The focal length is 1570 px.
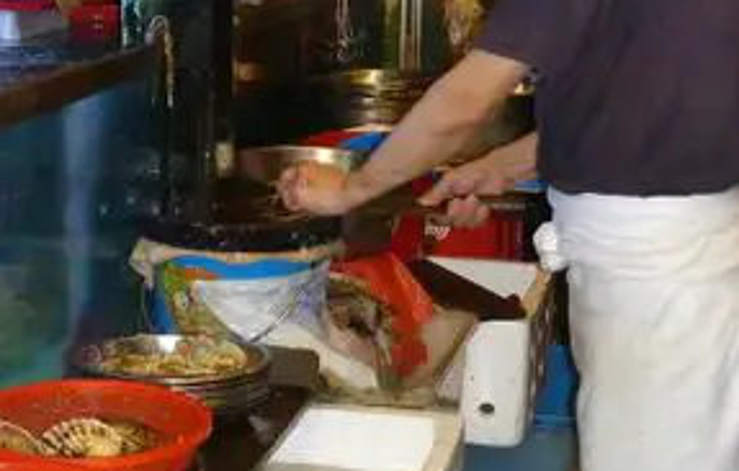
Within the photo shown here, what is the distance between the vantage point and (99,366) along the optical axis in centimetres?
260

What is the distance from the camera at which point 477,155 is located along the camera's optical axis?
3982 mm

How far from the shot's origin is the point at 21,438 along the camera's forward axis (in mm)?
2257

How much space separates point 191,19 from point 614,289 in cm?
103

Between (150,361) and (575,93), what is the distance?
895 millimetres

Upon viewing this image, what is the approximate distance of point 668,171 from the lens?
9.30ft

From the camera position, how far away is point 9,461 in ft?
6.92

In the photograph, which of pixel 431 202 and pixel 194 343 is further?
pixel 431 202

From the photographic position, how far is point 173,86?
3276 millimetres

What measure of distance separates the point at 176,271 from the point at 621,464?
36.0 inches

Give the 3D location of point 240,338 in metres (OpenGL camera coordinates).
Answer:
(-0.24, -0.19, -2.94)

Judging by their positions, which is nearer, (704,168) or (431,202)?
(704,168)

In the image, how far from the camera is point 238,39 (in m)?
3.76

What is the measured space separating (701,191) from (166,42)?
1.13 m

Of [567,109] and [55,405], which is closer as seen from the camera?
[55,405]

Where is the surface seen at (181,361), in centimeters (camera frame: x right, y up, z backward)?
(-32, -21, -266)

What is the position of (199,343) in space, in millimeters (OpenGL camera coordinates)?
(-293, -186, -2720)

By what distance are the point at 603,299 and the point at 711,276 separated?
8.2 inches

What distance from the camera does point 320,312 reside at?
303cm

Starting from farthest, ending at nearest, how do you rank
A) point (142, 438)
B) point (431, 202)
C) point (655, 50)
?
point (431, 202) → point (655, 50) → point (142, 438)

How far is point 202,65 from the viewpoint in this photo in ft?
10.7

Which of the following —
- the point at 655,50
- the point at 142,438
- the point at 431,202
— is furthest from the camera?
the point at 431,202

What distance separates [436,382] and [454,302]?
1.13 feet
